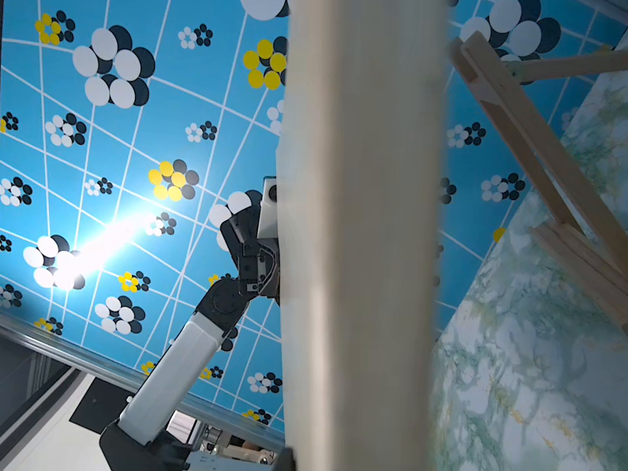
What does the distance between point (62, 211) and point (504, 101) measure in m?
0.849

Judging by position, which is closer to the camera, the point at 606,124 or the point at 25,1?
the point at 606,124

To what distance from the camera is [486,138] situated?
65.1 cm

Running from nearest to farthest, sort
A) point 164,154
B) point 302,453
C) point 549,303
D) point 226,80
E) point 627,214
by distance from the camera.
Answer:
point 302,453 < point 627,214 < point 549,303 < point 226,80 < point 164,154

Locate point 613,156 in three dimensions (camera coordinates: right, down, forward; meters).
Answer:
(0.355, -0.087, 0.469)

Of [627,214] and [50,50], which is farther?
[50,50]

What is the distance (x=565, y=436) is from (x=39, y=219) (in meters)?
0.972

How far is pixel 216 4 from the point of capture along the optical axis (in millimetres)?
638

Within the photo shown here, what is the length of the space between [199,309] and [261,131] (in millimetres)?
317

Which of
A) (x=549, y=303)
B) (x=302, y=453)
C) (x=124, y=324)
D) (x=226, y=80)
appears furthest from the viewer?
(x=124, y=324)

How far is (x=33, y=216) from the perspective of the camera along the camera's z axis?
82.7cm

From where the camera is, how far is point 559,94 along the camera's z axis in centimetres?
61.8

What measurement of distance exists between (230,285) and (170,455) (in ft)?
0.764

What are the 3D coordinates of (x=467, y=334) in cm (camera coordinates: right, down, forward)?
(24.4, 14.7, 61.5)

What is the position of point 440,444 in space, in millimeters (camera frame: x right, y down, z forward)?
(186, 288, 567)

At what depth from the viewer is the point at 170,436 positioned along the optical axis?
547 mm

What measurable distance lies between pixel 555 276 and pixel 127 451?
0.585 metres

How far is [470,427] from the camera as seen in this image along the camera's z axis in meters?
0.515

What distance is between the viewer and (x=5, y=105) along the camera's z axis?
0.751m

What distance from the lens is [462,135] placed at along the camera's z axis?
656 millimetres

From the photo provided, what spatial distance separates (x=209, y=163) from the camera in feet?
2.398

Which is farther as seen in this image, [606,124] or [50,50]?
[50,50]

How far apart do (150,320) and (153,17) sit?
0.576m
